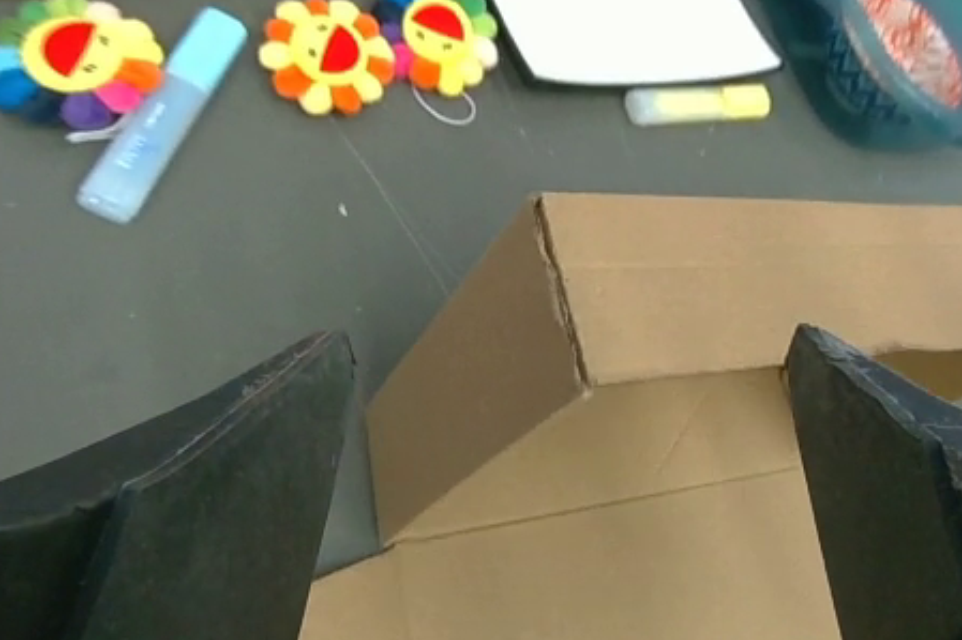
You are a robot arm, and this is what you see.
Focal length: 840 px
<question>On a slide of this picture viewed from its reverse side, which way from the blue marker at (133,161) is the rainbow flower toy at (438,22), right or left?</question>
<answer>left</answer>
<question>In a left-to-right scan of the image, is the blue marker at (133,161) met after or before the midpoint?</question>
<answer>before</answer>
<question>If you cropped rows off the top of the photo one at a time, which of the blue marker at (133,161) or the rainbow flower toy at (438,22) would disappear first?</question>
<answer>the rainbow flower toy</answer>
